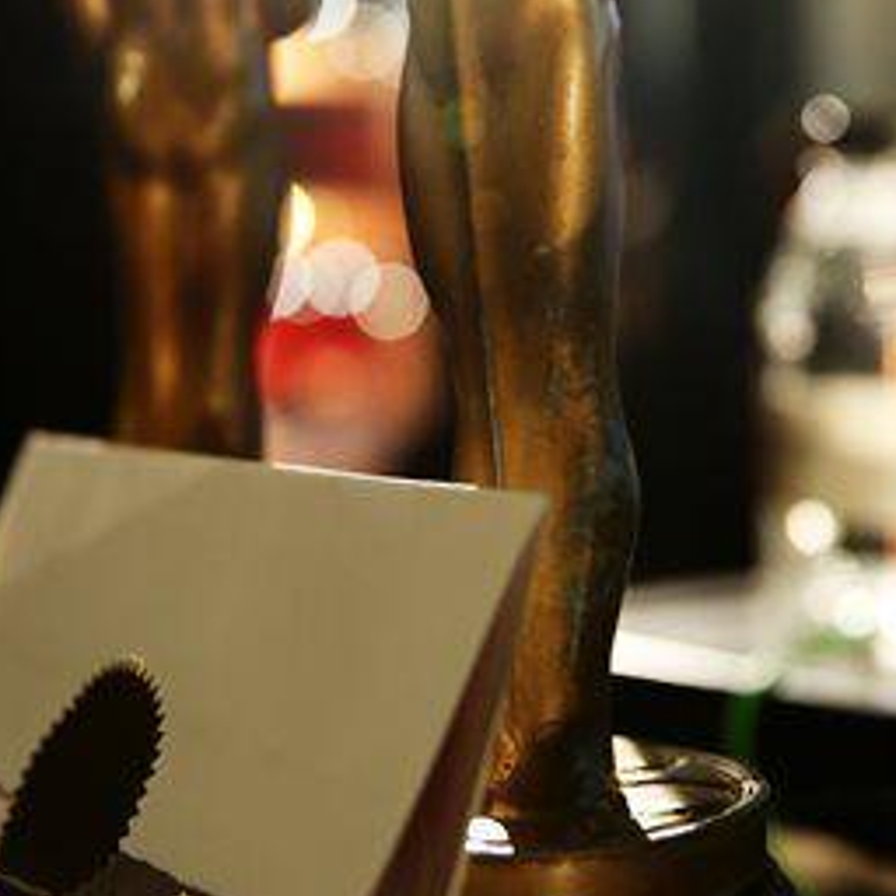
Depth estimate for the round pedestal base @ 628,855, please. 57.7 cm
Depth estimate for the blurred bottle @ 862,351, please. 134.2 cm
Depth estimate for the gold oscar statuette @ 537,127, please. 61.6 cm
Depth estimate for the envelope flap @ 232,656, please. 56.7 cm
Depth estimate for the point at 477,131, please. 62.2 cm
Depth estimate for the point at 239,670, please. 56.4 cm
